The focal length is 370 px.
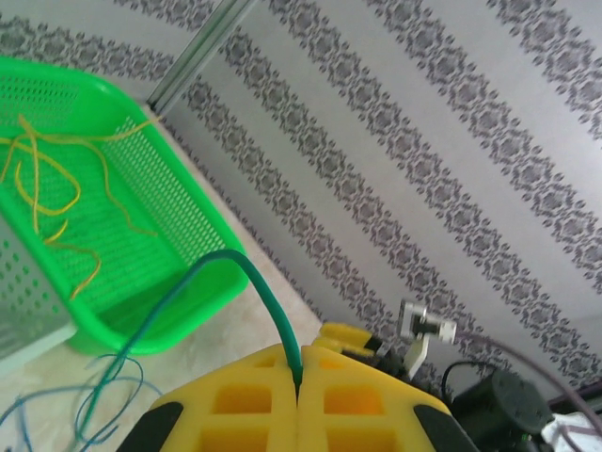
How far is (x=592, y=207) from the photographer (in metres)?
0.619

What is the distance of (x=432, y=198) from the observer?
70.2 cm

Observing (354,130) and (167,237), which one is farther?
(354,130)

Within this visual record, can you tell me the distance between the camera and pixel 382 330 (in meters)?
0.812

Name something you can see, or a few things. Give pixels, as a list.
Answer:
- dark green cable (254, 282)

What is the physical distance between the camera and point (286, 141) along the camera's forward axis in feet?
2.523

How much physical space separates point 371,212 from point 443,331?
15.50 inches

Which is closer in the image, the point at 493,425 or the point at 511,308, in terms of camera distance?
the point at 493,425

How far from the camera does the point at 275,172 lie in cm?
79.6

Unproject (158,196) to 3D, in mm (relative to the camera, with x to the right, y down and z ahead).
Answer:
(-204, -49, 554)

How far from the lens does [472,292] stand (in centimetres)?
72.5

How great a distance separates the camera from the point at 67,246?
1.423 ft

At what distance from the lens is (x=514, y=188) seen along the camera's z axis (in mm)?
650

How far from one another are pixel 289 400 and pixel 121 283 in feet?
1.513

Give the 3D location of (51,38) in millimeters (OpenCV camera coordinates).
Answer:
(-347, -272, 521)

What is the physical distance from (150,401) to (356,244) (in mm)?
495

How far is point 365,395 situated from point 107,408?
15.63 inches

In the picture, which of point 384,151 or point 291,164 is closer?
point 384,151
